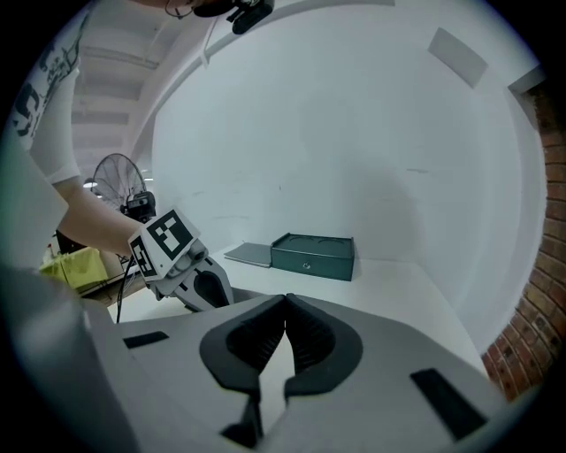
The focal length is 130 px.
Q: please estimate depth for the spot at pixel column 283, row 120
(in meters)
A: I'd say 0.475 m.
Q: How far into the scene is the spot at pixel column 403, row 278, counting from the camera, in meters?
A: I'd say 0.318 m.
Q: Which has the larger distance to the camera, the spot at pixel column 172, row 193 or the spot at pixel column 325, row 109?
A: The farther one is the spot at pixel column 172, row 193.
Q: How far is the spot at pixel column 337, row 119 from where the picture was taken, in meters?
A: It's roughly 0.395 m from the lens.
Q: Please estimate how far the spot at pixel column 337, row 119 lies from the spot at pixel column 172, row 193. (in meters)
A: ~1.379 m
Q: What distance is the spot at pixel column 292, row 125 from the camera at, in meters?
A: 0.466 m from the camera.
Q: So how far away from us is the spot at pixel column 259, row 211 in this picture, in meters?
A: Close to 0.619 m.
